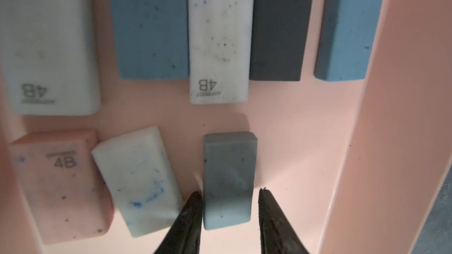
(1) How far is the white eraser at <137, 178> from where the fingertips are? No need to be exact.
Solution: About 48 millimeters.
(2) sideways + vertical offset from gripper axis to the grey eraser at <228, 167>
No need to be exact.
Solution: Left 1 millimeter and up 28 millimeters.
